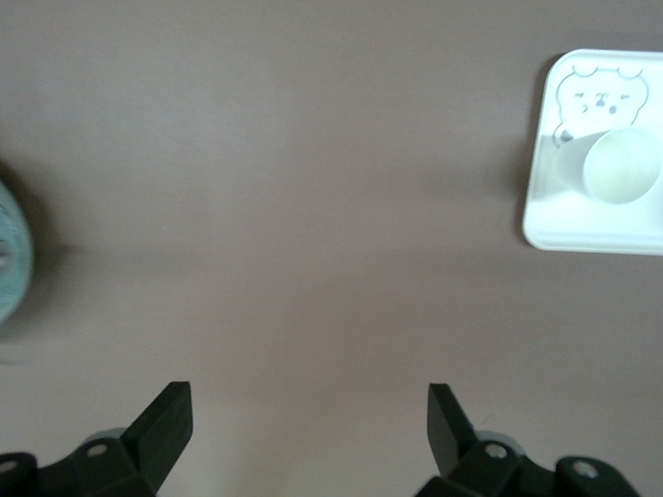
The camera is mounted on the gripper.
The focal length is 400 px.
> how far the spot at <494, 176> from the spot at <492, 351>
In centimetres, please.
22.8 cm
> Which one is closer up, the tray near <580, 223> or the spot at <539, 469>?
The spot at <539, 469>
> Along the viewing direction, how far away is the spot at <492, 351>? In centimetres, please.
52.7 cm
